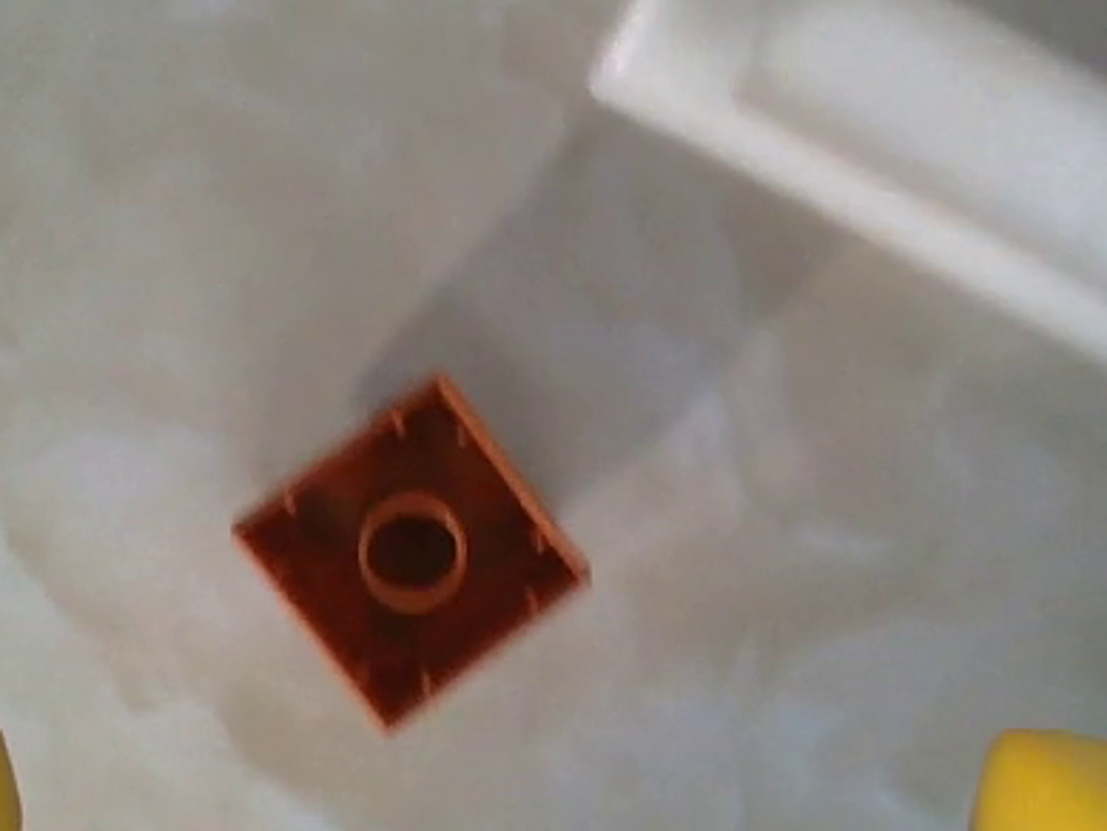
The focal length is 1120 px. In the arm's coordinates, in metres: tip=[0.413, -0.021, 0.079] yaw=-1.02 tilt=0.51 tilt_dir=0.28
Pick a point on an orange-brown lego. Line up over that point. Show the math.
Orange-brown lego: pixel (411, 547)
Spot straight below the gripper: (443, 668)
Offset right in the image ≈ -0.004 m
Offset up in the image ≈ 0.014 m
Image right, in the arm's axes = (cos(yaw), sin(yaw)) = (cos(-1.02), sin(-1.02)) = (0.523, -0.852)
Image up, in the arm's axes = (-sin(yaw), cos(yaw)) = (0.852, 0.523)
Move = offset right · image right + offset up · image up = -0.004 · (0.523, -0.852) + 0.014 · (0.852, 0.523) = (0.010, 0.011) m
Target = tip + move = (0.413, -0.021) + (0.010, 0.011) = (0.423, -0.010) m
Length of the move = √(0.010² + 0.011²) = 0.015 m
Lined up before the move (within 0.02 m)? 0.015 < 0.02, so yes
